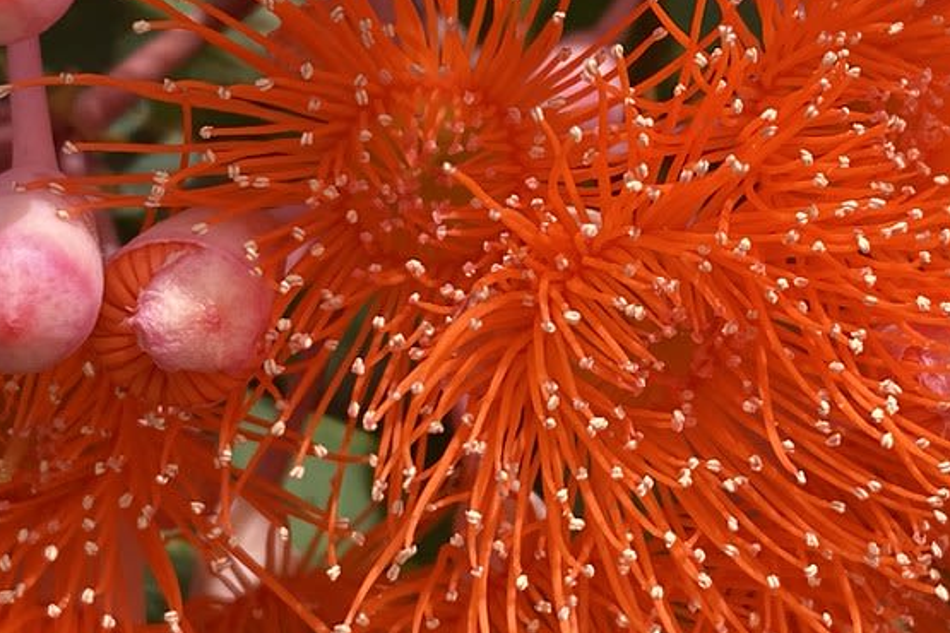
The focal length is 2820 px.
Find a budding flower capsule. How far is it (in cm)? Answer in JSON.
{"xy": [17, 276], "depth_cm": 17.6}
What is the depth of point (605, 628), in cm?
19.4
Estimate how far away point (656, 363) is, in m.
0.191
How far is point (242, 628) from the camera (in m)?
0.203
